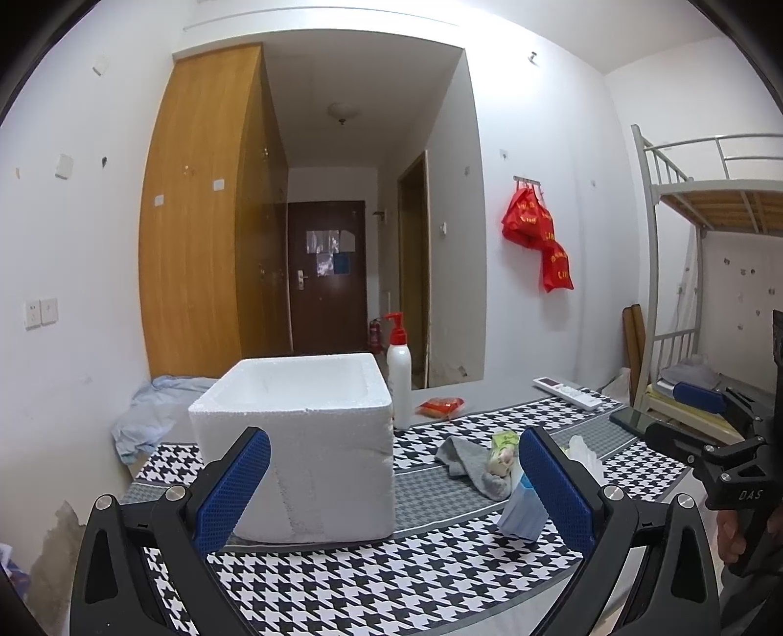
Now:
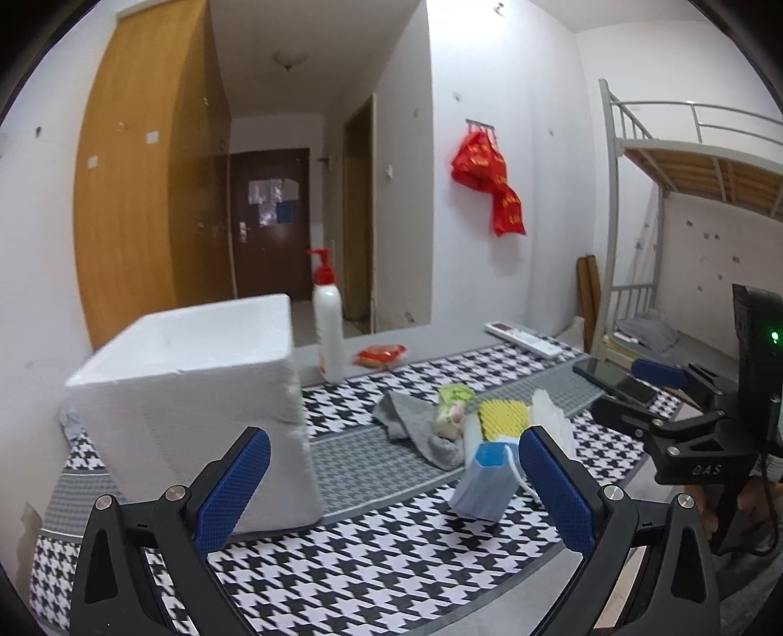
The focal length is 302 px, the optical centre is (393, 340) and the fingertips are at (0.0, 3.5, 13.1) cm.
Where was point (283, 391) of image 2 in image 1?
[386, 430]
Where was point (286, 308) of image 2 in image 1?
[375, 366]
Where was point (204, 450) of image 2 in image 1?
[313, 473]
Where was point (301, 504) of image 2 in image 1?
[380, 521]
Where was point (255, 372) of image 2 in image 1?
[367, 414]
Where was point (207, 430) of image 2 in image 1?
[319, 457]
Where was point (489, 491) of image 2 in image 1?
[527, 515]
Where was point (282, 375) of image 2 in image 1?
[386, 418]
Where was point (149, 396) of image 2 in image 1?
[274, 427]
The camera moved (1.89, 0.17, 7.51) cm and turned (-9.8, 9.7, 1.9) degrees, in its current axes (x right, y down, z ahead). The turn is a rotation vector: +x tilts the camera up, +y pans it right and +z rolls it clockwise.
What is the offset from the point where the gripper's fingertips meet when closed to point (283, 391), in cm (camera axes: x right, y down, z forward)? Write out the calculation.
In image 1: (386, 430)
Lens distortion: too large to triangulate
Estimated depth ≈ 16.8 cm
Right of the camera ≈ -6.5 cm
Down from the camera ≈ 3.0 cm
Offset = (right, down, depth) - fingertips = (-6.5, 3.0, 16.8) - (0.0, 3.5, 13.1) = (-6.5, -0.5, 3.7) cm
Would the fingertips close on that exact spot? no
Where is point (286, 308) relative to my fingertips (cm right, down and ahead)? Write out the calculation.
In image 1: (375, 366)
Lens distortion: too large to triangulate
Estimated depth ≈ 25.1 cm
Right of the camera ≈ -9.4 cm
Down from the camera ≈ -2.8 cm
Offset = (right, down, depth) - fingertips = (-9.4, -2.8, 25.1) - (0.0, 3.5, 13.1) = (-9.4, -6.3, 12.0) cm
Would the fingertips close on that exact spot? no
